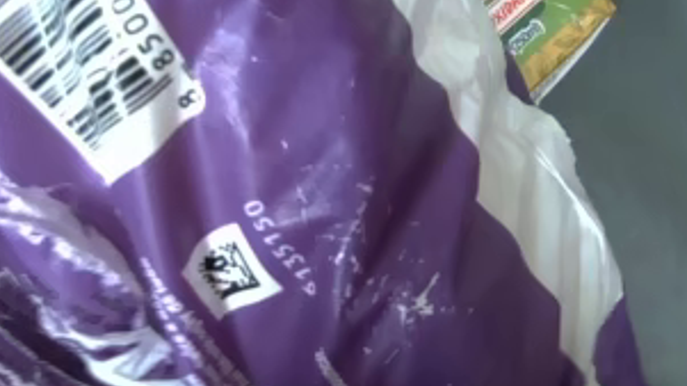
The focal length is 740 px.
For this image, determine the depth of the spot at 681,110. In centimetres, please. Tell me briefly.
The camera is 16.2 cm from the spot at 681,110.
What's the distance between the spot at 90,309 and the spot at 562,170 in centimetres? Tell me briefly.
Roughly 5.5 cm.
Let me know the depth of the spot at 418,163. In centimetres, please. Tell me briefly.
The spot at 418,163 sits about 7.3 cm away.
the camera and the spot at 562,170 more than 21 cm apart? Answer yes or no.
no
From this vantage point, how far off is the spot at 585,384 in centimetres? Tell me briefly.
About 8.1 cm.
